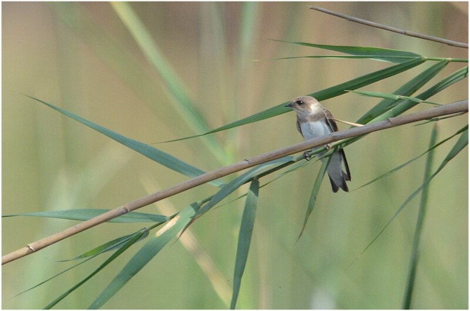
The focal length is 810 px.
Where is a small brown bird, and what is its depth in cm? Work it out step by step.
Pixel: (319, 128)
Edge pixels: (301, 96), (348, 190)
Span in the image = √((348 − 301)² + (190 − 96)²) = 105 px
True span ≈ 11.4 cm
Depth = focal length × true span ÷ span in the image = 810 × 11.4 ÷ 105 = 87.9 cm
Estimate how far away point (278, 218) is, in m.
0.77
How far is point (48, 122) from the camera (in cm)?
82.7
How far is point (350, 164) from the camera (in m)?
0.86
